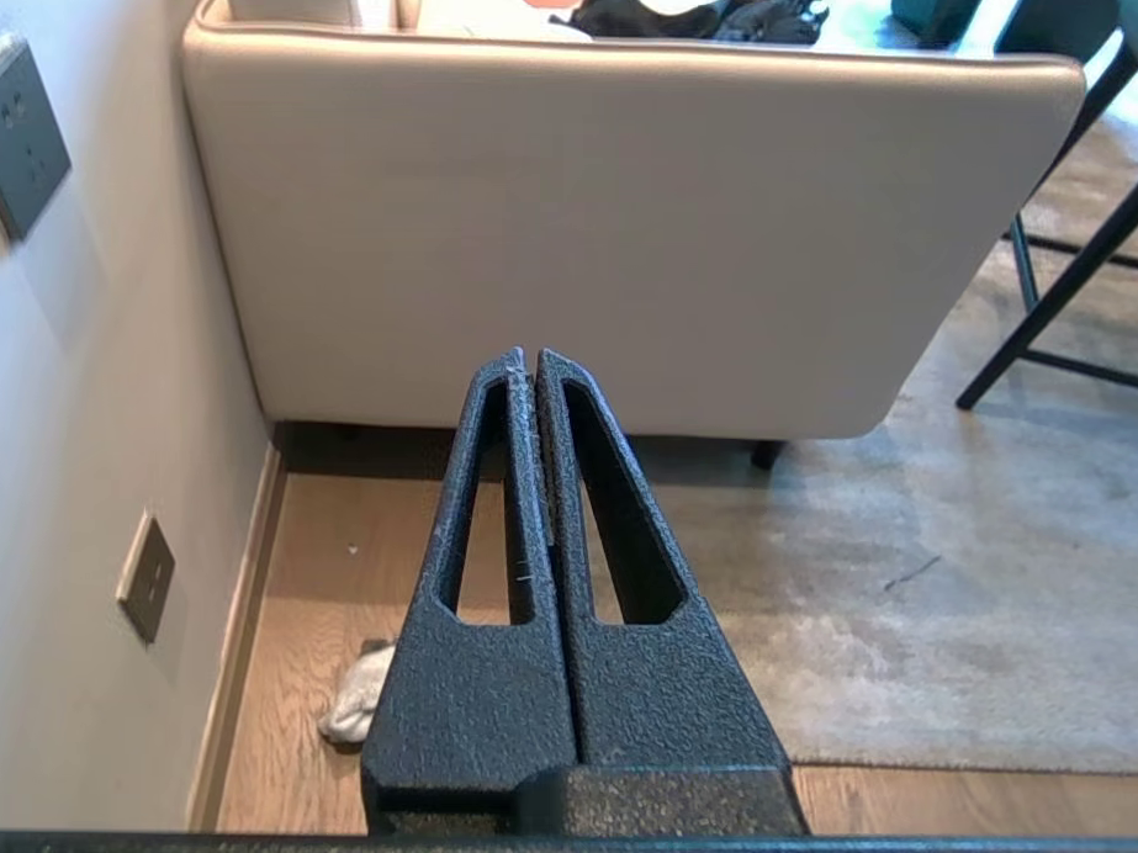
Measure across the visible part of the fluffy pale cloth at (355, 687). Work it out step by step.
Actual size ≈ 11.1 cm
Edge pixels: (337, 742), (369, 648)
Size in the image = √((369 - 337)² + (742 - 648)²) = 99 px
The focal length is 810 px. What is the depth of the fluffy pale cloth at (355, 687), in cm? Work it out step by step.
Distance = focal length · actual size / size in the image = 810 · 11.1 / 99 = 90.8 cm
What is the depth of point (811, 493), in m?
1.214
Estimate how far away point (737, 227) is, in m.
0.833
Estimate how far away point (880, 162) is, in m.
0.772
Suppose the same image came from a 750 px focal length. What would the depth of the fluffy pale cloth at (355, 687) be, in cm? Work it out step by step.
Distance = focal length · actual size / size in the image = 750 · 11.1 / 99 = 84.1 cm
